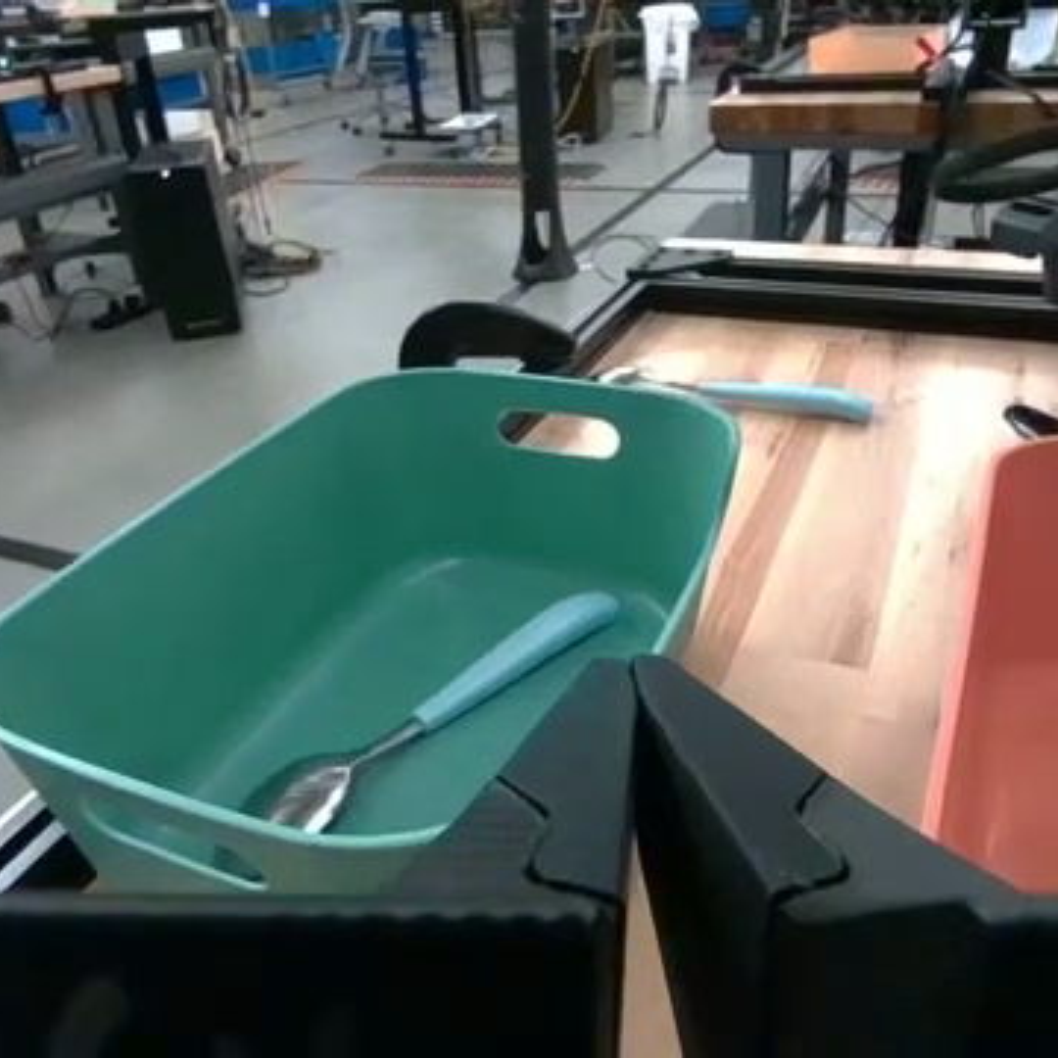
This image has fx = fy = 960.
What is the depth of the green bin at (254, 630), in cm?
27.5
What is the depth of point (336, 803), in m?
0.269
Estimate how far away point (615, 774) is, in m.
0.075
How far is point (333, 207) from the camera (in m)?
4.663
